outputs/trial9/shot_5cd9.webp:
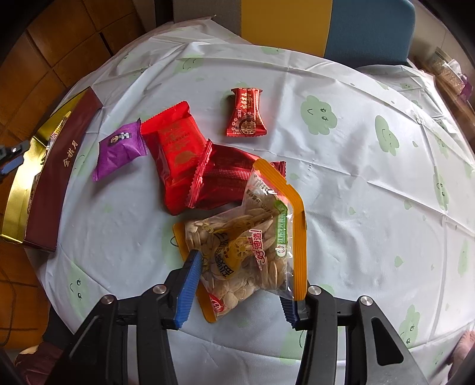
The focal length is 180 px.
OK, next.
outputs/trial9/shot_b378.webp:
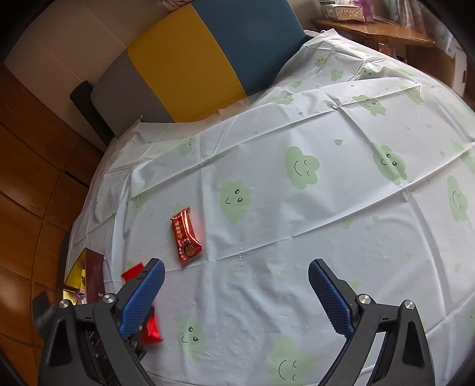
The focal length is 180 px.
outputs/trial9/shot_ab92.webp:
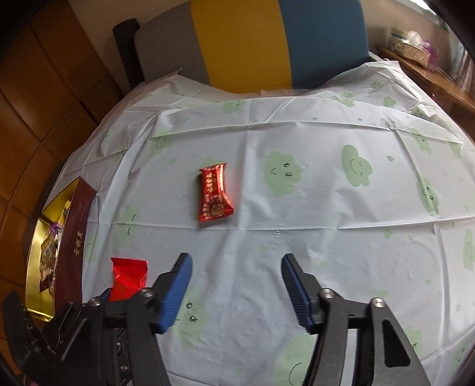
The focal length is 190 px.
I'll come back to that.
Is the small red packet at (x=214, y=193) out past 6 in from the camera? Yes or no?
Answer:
yes
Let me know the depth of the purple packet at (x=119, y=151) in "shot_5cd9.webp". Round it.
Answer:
It's 6 in away.
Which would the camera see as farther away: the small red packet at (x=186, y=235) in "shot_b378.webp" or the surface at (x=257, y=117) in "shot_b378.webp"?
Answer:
It's the surface at (x=257, y=117) in "shot_b378.webp".
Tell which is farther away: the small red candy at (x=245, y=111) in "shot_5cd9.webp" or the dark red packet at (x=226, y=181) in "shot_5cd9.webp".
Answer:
the small red candy
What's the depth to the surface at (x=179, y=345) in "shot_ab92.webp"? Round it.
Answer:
Somewhere near 5 in.
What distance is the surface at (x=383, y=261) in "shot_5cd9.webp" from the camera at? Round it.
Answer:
I'd say 5 in.
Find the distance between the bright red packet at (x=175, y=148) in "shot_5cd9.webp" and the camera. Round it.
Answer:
It's about 6 in away.
